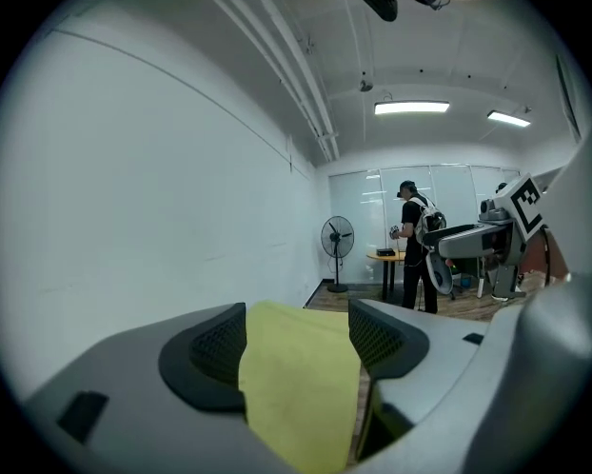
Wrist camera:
Question: Compared with pixel x=254, y=280, is the fan seen at x=338, y=238 farther from the camera? (Y/N)
Answer: Y

Question: Compared with pixel x=268, y=212, is pixel x=402, y=298 farther from the camera? (Y/N)
Answer: Y

Question: Compared with pixel x=274, y=286, is pixel x=225, y=294 farther from the camera? (Y/N)
Answer: N

Question: Compared with pixel x=204, y=197, is pixel x=256, y=205 farther from the camera? (Y/N)
Answer: Y

Question: What is the direct line distance between pixel x=204, y=197 and the fan seen at x=338, y=238? (Unit: meters) Leave out the unit.
Answer: 2.17

Question: Pixel x=402, y=298 from pixel x=256, y=205, distance? (Unit: meters) Leave out the unit.
Answer: 2.43

Question: What is the distance between pixel x=274, y=286 and pixel x=254, y=280, measured point to point? (Unit: meters) Leave out the unit.
Answer: 0.30

